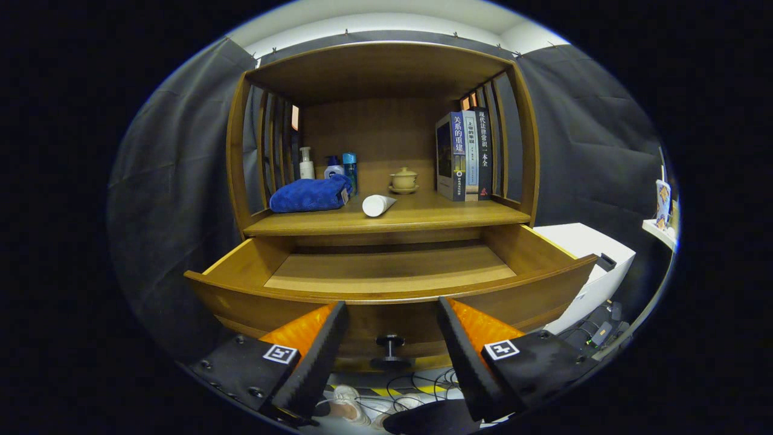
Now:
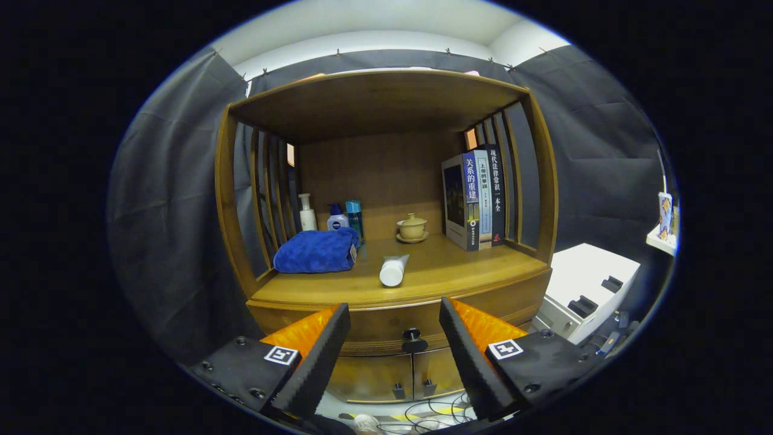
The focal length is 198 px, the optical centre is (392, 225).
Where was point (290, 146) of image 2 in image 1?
[295, 108]
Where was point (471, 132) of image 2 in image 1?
[466, 100]
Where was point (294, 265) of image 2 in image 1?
[288, 203]
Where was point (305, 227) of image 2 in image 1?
[304, 176]
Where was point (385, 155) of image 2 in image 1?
[383, 116]
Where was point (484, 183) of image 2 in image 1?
[471, 139]
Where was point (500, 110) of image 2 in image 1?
[489, 79]
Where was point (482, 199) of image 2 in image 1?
[469, 152]
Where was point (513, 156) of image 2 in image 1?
[500, 120]
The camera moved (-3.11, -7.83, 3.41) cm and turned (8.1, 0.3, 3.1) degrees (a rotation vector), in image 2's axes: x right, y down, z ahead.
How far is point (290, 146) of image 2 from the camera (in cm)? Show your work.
Match in image 1: (295, 108)
Lens distortion: too large to triangulate
Depth by eye ≈ 50.1 cm
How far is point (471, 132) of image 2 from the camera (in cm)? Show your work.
Match in image 1: (466, 100)
Lens distortion: too large to triangulate
Depth by eye ≈ 53.2 cm
